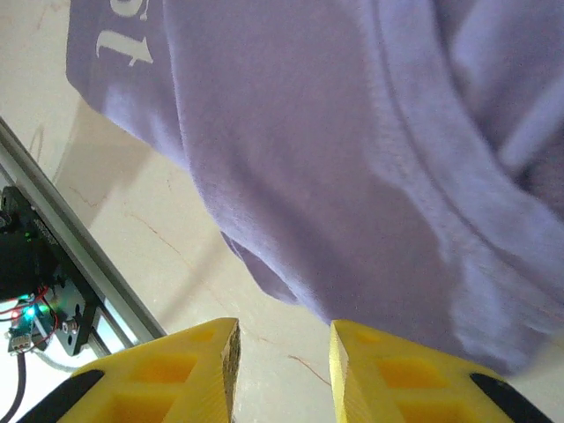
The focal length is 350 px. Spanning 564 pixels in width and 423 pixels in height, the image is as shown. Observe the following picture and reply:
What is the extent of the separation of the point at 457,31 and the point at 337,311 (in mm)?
102

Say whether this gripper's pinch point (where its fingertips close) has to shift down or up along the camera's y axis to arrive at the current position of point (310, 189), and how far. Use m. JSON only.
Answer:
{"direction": "up", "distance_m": 0.043}

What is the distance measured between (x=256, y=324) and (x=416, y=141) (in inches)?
4.73

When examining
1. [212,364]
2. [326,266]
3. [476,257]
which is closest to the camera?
[212,364]

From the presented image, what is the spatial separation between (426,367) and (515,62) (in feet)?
0.28

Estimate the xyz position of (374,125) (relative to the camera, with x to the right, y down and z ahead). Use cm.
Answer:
(3.3, -3.0, 12.1)

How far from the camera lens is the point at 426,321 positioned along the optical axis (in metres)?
0.12

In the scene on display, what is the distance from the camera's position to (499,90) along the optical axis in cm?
9.7

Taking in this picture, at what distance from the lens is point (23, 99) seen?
34.1 centimetres

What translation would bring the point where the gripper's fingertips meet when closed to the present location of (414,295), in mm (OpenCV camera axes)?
(48, -3, 33)

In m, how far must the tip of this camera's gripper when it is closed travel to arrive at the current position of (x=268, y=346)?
0.09

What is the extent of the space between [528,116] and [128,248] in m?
0.24

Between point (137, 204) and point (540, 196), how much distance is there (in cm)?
22.1

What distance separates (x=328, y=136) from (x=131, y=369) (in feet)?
0.33

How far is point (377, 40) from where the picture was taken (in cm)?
11.4

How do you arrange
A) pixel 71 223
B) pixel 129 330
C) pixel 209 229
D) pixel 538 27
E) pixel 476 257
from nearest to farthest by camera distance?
pixel 538 27
pixel 476 257
pixel 209 229
pixel 129 330
pixel 71 223

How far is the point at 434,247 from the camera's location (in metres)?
0.12

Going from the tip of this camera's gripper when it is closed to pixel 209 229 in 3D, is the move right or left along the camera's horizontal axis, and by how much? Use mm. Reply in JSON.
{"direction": "left", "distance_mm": 41}

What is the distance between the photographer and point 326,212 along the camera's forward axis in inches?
5.34

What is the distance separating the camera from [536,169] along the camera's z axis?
97mm

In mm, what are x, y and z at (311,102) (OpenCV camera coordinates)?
(12, -42, 135)

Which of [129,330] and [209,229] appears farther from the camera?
[129,330]

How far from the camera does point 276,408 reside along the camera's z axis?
17.6 centimetres

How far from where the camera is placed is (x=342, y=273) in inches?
5.30

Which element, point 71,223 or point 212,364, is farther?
point 71,223

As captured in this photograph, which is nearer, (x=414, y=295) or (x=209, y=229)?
(x=414, y=295)

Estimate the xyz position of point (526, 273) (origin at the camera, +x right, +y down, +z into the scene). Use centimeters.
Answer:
(7.4, 1.9, 10.3)
